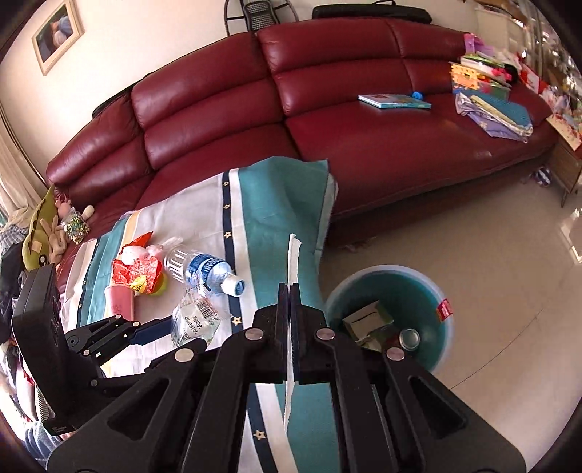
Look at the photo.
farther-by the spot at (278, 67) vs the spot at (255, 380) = 76 centimetres.
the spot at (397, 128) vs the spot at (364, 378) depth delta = 58 centimetres.
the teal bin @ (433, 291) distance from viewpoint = 32 centimetres.
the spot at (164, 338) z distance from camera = 32 centimetres.
